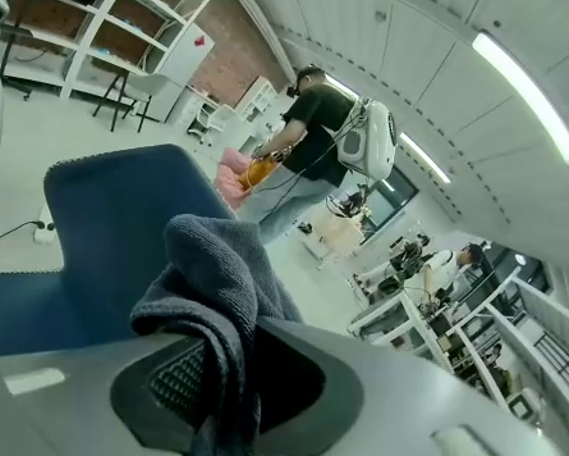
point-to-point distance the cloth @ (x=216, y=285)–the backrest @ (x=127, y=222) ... 0.5 feet.
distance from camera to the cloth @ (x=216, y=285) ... 0.3 feet.
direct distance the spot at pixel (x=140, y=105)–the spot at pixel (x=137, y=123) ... 1.3 feet.
